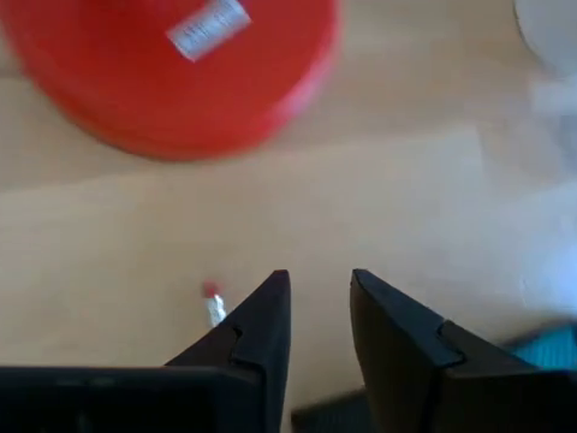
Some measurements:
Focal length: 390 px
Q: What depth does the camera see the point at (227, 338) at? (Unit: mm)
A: 65 millimetres
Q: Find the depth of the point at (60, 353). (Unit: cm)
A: 16.2 centimetres
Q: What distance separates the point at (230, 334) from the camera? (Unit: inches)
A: 2.6 inches
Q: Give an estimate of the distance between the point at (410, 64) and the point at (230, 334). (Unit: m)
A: 0.212 metres
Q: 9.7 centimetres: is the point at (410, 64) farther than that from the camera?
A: yes
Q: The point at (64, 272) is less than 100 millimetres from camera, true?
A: no
